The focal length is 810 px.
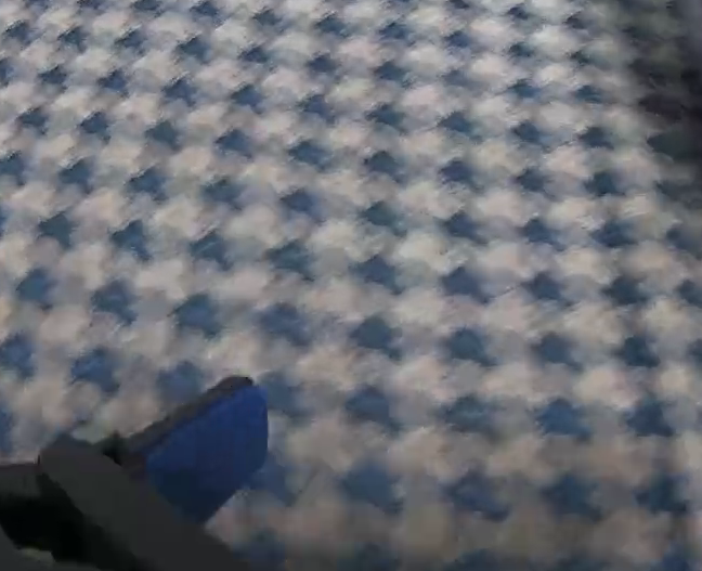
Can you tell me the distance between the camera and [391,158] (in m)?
0.27

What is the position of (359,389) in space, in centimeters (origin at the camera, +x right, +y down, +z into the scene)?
(0.2, 2.8, 21.4)

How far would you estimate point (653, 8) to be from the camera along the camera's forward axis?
0.32 metres

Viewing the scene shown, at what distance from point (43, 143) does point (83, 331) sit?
0.08m

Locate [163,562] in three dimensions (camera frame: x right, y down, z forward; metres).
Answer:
(-0.019, 0.027, 0.075)

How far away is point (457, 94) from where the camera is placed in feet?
0.94

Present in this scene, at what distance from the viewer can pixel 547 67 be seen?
296mm

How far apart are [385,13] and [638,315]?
15.8 cm

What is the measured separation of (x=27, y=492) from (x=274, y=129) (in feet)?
0.65

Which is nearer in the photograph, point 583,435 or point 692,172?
point 583,435

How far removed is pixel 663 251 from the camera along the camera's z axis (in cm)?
24.6

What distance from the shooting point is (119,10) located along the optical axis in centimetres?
30.3

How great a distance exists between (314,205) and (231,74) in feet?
0.23

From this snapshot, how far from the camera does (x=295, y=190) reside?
25.5 centimetres

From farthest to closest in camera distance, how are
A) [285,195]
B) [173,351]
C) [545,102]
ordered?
[545,102] > [285,195] > [173,351]

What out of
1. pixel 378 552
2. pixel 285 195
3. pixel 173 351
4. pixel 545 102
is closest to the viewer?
pixel 378 552

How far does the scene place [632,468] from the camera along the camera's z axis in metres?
0.20

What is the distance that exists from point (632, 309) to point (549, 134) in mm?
76

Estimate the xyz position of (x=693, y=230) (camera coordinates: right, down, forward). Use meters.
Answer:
(0.114, -0.017, 0.252)

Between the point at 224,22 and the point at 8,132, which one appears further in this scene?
the point at 224,22

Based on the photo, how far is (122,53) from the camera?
28.9cm

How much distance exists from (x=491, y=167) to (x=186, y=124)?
106 mm

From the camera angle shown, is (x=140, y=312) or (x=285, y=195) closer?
(x=140, y=312)
